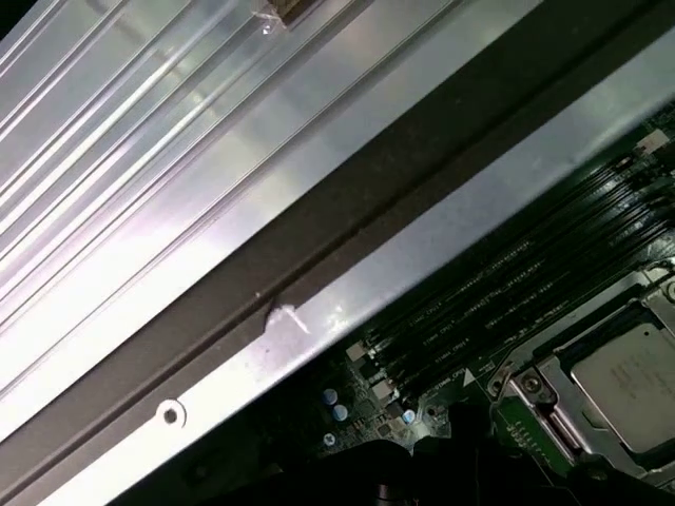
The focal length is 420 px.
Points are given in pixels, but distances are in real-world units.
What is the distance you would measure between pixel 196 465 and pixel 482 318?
131 mm

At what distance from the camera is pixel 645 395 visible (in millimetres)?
167

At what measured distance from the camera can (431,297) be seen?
0.196 meters

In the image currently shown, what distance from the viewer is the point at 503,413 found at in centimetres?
18.7

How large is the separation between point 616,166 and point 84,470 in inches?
8.15

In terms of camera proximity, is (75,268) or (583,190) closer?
(583,190)

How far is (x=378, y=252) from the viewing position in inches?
2.17

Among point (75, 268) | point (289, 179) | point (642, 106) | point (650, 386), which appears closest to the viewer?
point (642, 106)

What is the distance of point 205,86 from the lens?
25.7 cm

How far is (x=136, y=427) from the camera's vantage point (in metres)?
0.064

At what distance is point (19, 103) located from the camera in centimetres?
30.1

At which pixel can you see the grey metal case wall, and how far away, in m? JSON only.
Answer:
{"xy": [348, 286], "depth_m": 0.056}

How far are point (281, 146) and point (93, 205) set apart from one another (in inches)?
5.50

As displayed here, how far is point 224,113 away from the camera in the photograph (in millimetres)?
253

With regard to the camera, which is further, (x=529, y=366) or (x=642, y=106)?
(x=529, y=366)

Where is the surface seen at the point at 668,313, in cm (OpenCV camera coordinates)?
(13.4, 2.1, 16.6)

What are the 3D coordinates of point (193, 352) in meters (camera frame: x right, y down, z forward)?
(-0.021, 0.013, 0.061)

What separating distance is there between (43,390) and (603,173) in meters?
0.359
